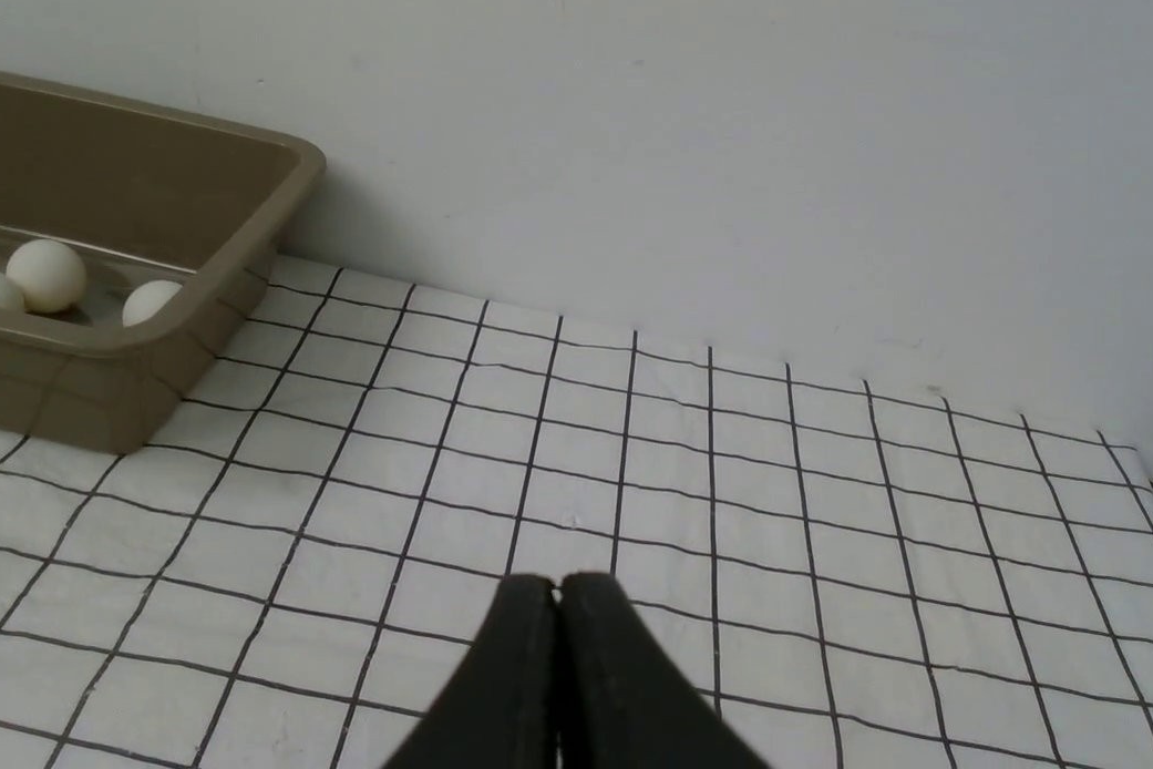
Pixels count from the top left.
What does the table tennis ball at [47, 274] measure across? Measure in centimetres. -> 3.5 cm
